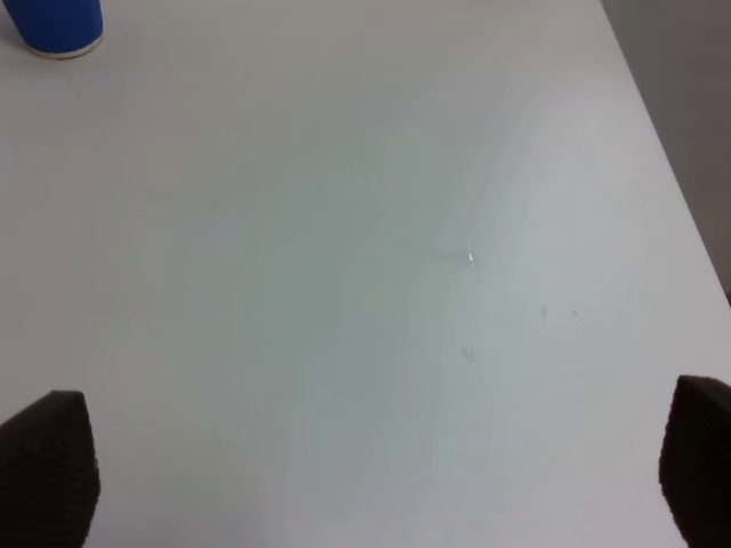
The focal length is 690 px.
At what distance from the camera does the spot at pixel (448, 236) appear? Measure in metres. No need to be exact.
0.43 m
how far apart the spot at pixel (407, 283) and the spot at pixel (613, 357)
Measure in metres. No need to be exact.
0.12 m
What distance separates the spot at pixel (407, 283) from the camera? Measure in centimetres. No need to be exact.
40 cm
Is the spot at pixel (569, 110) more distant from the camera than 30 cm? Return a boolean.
true
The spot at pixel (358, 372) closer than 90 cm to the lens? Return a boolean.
true
